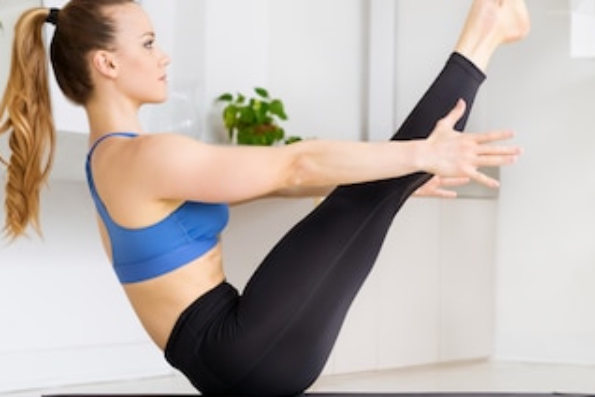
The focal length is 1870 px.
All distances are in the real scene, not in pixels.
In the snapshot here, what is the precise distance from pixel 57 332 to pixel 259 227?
0.85 meters

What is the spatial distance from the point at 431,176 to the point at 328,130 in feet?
15.1

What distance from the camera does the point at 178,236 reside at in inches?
143

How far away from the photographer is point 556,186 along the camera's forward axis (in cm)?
822

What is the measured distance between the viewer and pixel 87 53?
3724 millimetres

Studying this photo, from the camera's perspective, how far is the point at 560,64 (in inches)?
324

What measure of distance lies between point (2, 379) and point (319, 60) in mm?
2403

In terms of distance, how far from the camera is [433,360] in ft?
26.0

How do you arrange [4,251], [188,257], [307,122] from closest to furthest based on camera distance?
1. [188,257]
2. [4,251]
3. [307,122]

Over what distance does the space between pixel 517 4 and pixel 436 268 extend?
4.04 m

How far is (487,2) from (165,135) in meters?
0.75

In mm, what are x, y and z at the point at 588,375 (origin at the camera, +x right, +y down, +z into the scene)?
(1181, 718, 7594)

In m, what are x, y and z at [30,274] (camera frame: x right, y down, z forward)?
(-0.96, 0.27, 6.74)

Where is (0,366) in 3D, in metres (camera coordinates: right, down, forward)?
(-1.04, 0.58, 6.51)

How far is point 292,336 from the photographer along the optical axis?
11.9ft

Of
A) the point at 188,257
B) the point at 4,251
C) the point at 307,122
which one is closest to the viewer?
the point at 188,257

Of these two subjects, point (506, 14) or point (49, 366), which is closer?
point (506, 14)

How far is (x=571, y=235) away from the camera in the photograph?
8186 millimetres

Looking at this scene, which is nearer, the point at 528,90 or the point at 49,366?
the point at 49,366

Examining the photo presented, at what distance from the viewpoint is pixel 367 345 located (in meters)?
7.47

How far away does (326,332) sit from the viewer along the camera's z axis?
3.68 m

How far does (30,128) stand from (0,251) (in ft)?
9.40
